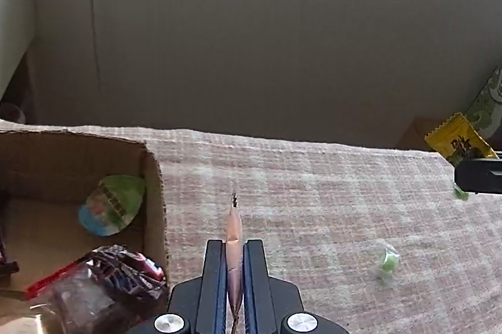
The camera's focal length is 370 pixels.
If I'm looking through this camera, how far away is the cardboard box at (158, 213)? Maybe 21.8 centimeters.
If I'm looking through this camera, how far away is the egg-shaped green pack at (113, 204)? Maybe 24.2 centimeters.
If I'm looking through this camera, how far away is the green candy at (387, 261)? Maybe 28.6 centimeters.
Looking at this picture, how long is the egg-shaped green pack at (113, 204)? 5.2 centimeters end to end.
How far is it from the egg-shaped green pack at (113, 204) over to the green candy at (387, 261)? Best guess: 22.4 centimeters.
